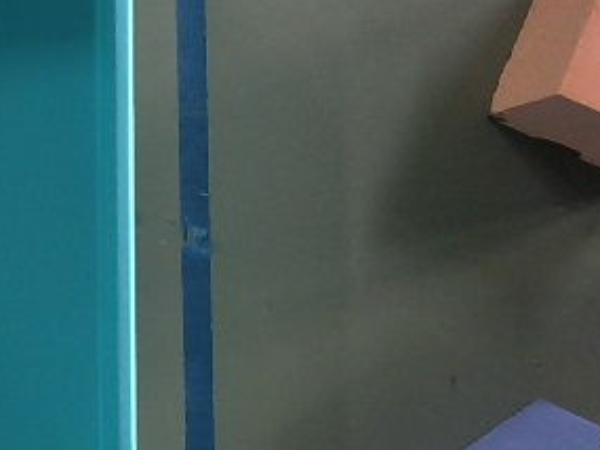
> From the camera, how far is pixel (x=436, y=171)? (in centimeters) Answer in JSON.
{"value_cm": 34.4}
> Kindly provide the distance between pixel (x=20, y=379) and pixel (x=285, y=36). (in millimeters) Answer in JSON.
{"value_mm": 146}
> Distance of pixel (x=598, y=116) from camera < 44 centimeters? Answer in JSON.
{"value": true}
